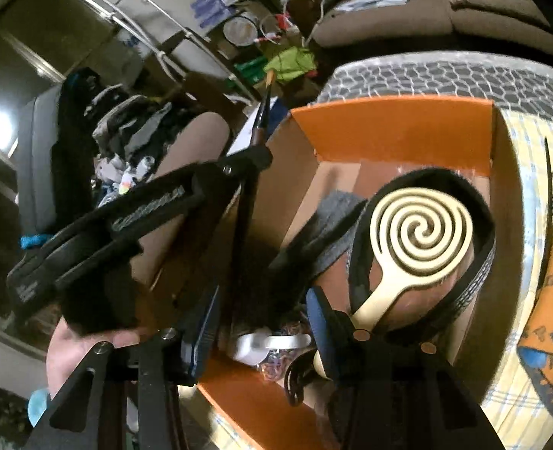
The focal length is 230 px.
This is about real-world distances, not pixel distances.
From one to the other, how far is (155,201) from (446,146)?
24.6 centimetres

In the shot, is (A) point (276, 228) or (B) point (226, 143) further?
(B) point (226, 143)

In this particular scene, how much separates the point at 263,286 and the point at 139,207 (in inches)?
6.45

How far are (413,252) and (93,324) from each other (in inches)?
8.18

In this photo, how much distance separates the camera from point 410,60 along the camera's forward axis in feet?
1.046

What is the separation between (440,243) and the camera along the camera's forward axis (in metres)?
0.145

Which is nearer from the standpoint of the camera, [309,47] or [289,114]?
[289,114]

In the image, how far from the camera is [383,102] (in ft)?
0.603

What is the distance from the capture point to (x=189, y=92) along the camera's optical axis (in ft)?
2.258

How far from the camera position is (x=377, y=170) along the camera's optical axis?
10.01 inches

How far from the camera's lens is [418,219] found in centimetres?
16.7

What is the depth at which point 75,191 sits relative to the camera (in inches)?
2.98

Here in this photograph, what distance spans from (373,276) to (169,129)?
84.1 cm

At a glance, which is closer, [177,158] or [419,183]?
[419,183]

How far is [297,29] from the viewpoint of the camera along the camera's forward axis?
822mm

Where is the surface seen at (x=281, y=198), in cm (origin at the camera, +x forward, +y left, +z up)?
(27.9, -0.6, 3.1)

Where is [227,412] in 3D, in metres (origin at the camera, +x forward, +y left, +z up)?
(0.124, 0.033, -0.132)

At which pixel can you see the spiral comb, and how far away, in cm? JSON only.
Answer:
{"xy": [421, 234], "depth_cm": 16.0}
